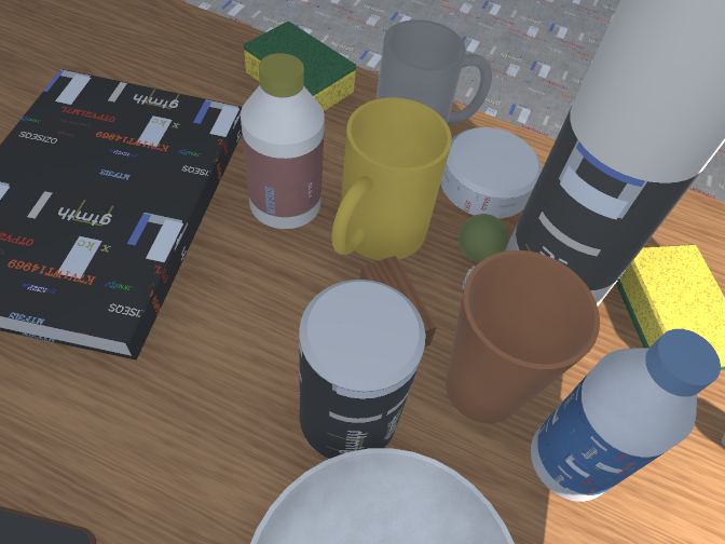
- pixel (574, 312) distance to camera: 0.363 m
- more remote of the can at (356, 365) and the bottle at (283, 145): the bottle
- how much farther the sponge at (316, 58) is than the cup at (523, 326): 0.170 m
